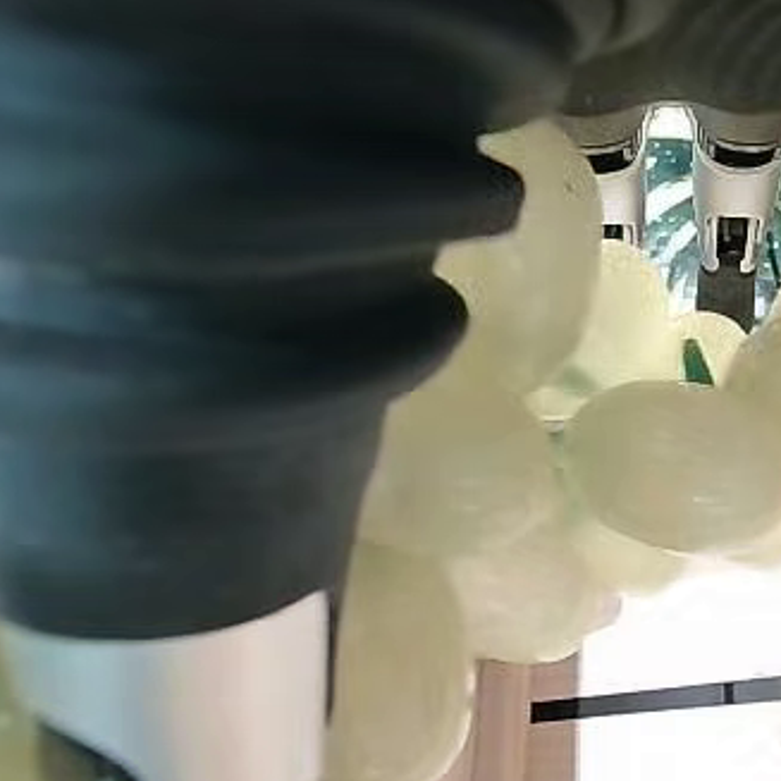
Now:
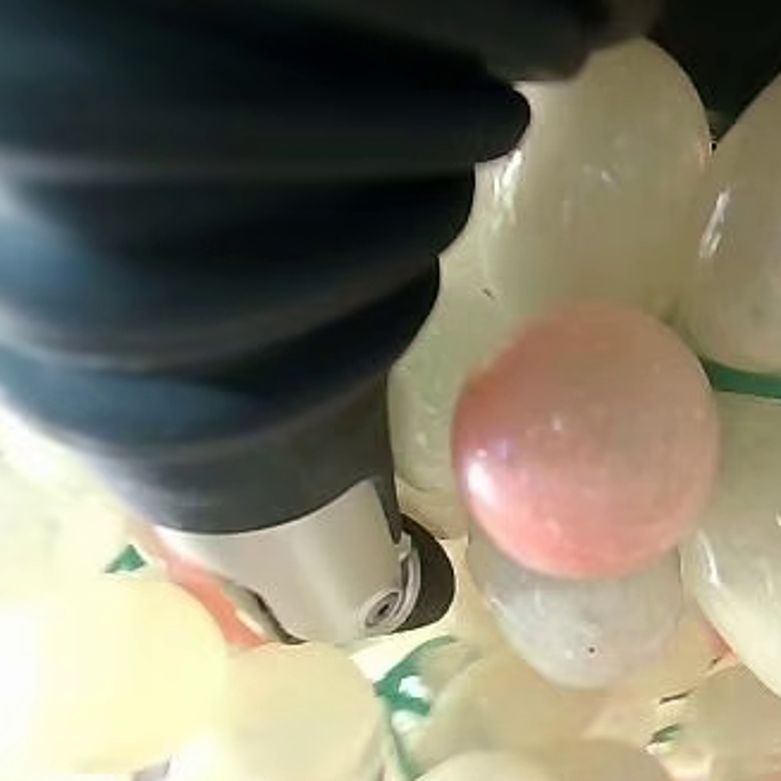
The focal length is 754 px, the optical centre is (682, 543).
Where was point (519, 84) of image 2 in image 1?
on the gripper
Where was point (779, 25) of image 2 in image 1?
moved
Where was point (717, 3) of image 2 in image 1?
moved
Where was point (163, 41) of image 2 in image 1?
on the gripper
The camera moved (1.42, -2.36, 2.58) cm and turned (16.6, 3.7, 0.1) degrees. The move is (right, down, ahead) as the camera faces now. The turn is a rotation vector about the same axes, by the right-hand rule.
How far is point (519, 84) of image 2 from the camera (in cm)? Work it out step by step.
Match in image 1: it moves with the camera, so can't triangulate
Depth by eye: about 5.7 cm
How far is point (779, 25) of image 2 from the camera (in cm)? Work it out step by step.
Match in image 1: it moved, so can't triangulate
Depth by eye: about 6.9 cm
